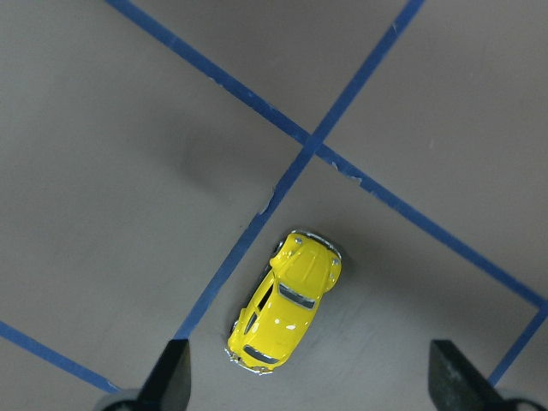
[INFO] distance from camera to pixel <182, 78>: 279 mm
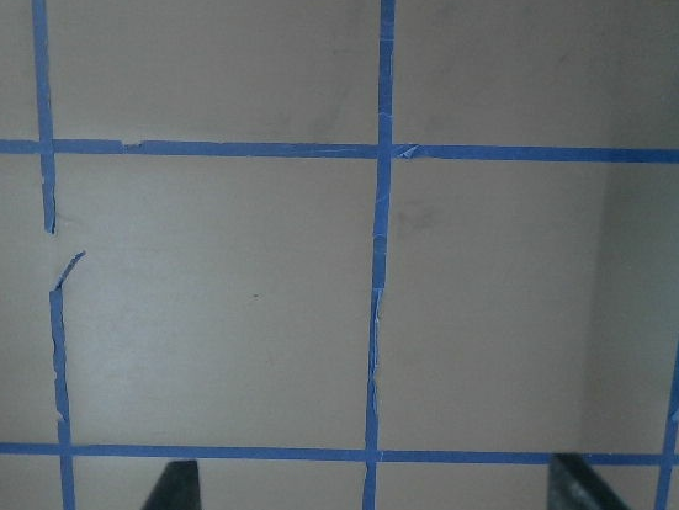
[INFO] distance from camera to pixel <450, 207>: 424 mm
